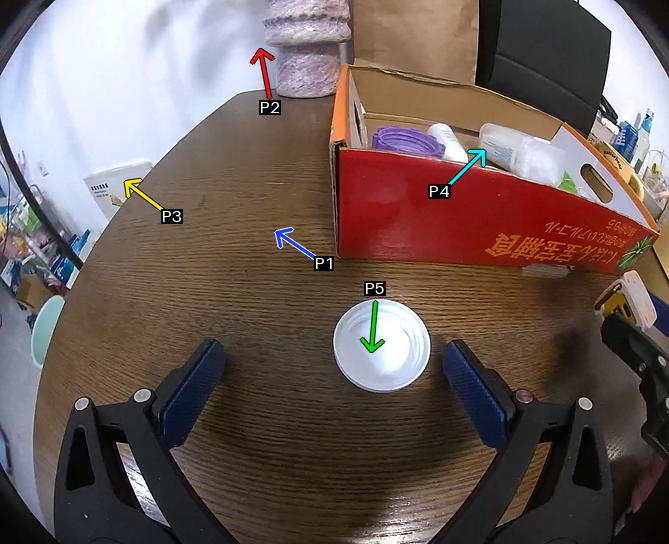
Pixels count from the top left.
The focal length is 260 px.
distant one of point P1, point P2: Point P2
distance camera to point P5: 0.10 m
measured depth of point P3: 0.60 m
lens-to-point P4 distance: 0.22 m
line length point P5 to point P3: 0.89 m
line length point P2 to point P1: 0.43 m
